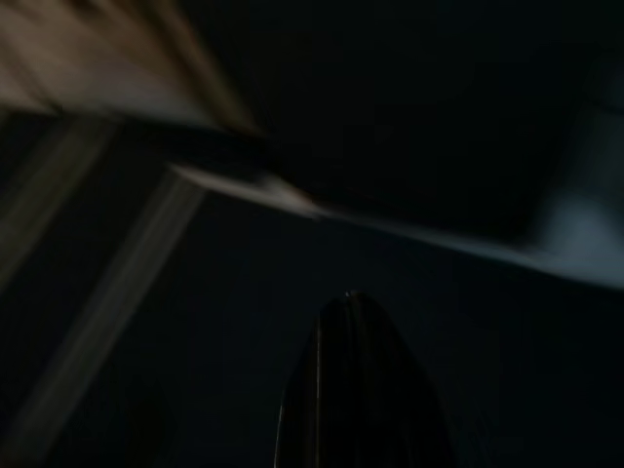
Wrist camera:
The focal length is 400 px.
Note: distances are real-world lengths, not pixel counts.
Straight-line distance, pixel column 319, row 408 to pixel column 311, row 343: 0.7 inches.
The distance between the camera and pixel column 311, row 343 comes out to 3.5 inches.
The estimated depth of pixel column 319, row 408 from the camera is 2.8 inches.
